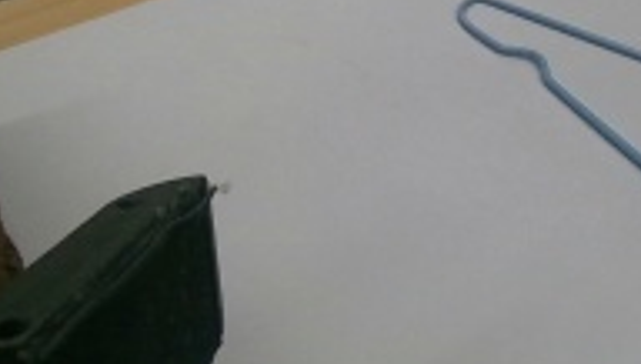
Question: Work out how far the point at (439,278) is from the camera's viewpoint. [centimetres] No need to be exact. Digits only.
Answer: 28

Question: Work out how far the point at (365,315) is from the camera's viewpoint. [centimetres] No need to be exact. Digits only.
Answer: 27

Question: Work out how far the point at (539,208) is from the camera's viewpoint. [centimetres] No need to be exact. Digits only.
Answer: 30

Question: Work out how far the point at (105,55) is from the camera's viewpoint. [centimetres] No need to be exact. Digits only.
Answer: 42

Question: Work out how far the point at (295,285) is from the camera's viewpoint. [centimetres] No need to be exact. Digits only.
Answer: 29

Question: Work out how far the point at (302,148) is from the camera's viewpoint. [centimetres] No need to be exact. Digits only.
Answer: 34

